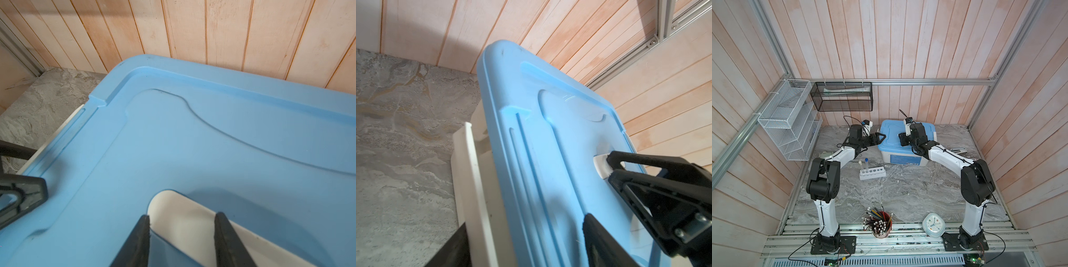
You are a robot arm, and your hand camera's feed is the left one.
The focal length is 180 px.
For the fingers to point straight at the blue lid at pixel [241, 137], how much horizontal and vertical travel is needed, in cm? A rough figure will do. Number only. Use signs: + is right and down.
+4, -2
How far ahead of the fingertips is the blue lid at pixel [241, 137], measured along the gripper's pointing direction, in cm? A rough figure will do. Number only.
4
